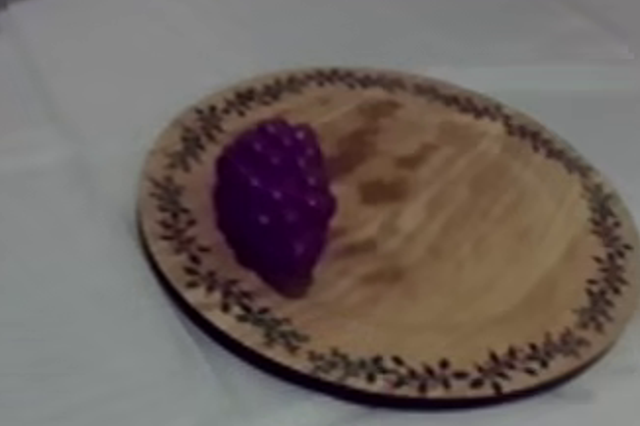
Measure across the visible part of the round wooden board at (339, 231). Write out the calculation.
Real span ≈ 29.0 cm
Edge pixels: (140, 218), (638, 251)
Span in pixels = sqrt((638 - 140)^2 + (251 - 218)^2) = 499 px
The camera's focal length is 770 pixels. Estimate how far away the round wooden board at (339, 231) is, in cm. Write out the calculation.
Depth = focal length * real span / span in pixels = 770 * 29.0 / 499 = 44.7 cm
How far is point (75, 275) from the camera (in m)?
0.359
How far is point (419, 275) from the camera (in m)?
0.412
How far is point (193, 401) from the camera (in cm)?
32.5
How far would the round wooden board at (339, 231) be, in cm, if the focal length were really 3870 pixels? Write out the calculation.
Depth = focal length * real span / span in pixels = 3870 * 29.0 / 499 = 224.9 cm
